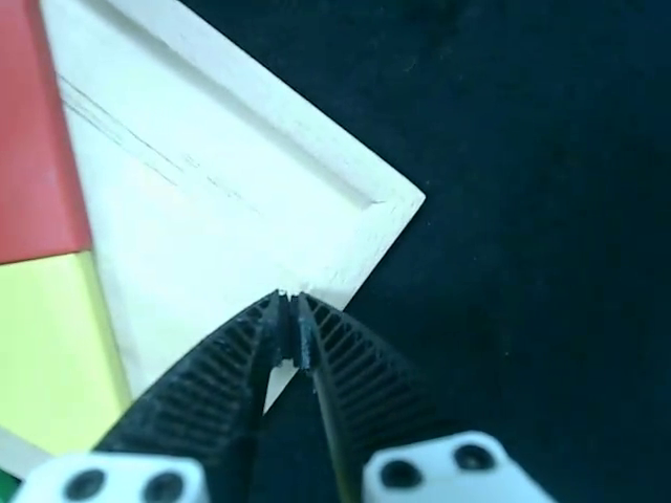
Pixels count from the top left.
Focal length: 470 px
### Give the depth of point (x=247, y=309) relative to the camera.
About 4.6 in from the camera.

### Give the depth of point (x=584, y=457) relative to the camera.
About 5.7 in from the camera.

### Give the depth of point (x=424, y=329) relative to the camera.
About 5.2 in from the camera.

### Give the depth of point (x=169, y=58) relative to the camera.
About 4.4 in from the camera.

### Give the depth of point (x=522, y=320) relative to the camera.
About 5.3 in from the camera.

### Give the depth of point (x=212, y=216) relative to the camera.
About 4.7 in from the camera.

